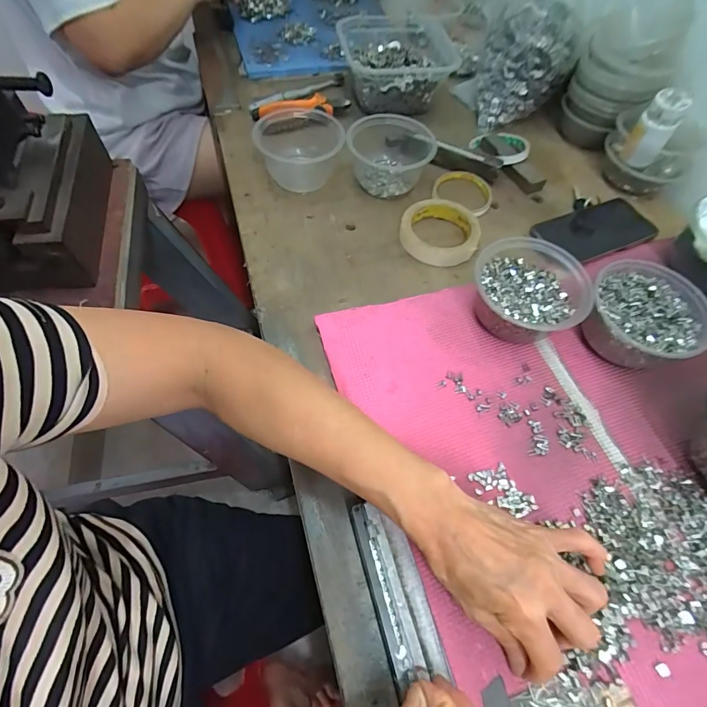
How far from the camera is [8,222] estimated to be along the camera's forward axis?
1.346 ft

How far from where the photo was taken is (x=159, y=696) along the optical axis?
1.102 ft

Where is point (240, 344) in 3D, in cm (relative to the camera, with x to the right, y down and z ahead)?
(-8.8, -0.7, 30.9)

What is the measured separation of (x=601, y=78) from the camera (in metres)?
0.577

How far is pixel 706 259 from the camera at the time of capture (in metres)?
0.449

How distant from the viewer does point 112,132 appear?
0.749 meters

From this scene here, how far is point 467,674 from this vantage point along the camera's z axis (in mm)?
287

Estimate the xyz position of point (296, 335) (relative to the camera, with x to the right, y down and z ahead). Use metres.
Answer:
(-0.063, -0.020, 0.441)

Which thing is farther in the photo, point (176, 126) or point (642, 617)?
point (176, 126)

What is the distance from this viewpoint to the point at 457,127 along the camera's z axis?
2.315 ft

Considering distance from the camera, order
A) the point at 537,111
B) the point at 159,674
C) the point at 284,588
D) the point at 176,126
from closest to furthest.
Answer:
1. the point at 159,674
2. the point at 284,588
3. the point at 537,111
4. the point at 176,126

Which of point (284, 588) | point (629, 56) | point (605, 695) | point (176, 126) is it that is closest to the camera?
point (605, 695)

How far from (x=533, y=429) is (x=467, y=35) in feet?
2.790

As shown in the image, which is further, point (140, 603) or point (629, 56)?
point (629, 56)

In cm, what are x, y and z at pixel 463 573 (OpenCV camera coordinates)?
(7.3, 14.6, 26.5)

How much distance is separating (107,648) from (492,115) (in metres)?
0.803

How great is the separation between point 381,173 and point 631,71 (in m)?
0.376

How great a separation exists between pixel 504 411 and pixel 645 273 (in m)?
0.220

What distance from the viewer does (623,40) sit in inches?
20.68

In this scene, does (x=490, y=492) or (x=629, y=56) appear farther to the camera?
(x=629, y=56)

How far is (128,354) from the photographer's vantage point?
0.254 m

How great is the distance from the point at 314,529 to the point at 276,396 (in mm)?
127

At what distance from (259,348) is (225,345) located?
0.026 meters
